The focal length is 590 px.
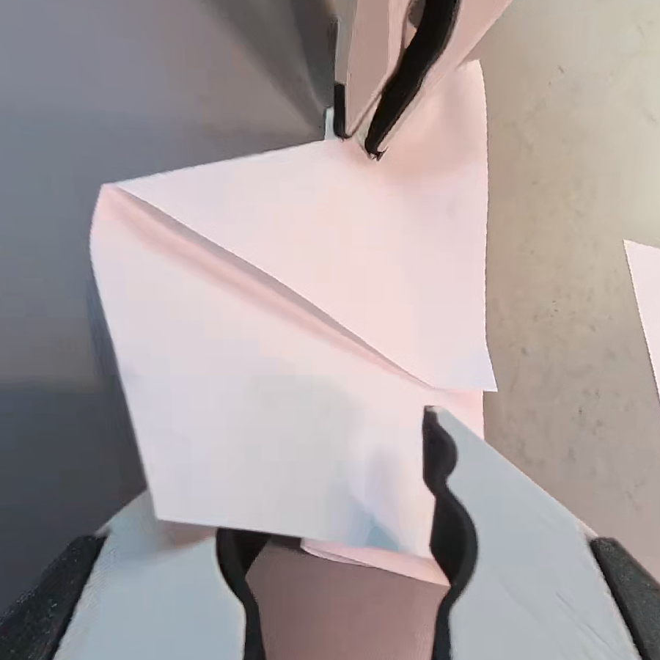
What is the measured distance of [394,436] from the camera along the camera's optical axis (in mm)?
190

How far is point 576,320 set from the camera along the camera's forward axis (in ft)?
0.872

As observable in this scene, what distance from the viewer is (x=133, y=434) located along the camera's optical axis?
0.151 metres

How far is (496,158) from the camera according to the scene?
276 millimetres

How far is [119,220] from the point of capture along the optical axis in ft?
0.569

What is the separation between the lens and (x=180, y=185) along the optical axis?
0.613 feet

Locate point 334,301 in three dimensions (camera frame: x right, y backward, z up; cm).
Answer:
(0.2, -20.0, 0.6)

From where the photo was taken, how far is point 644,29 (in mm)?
398

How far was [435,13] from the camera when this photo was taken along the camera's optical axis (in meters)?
0.222

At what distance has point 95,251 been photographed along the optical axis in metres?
0.163

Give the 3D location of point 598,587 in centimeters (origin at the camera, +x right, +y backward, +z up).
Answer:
(3.9, -7.7, -3.7)
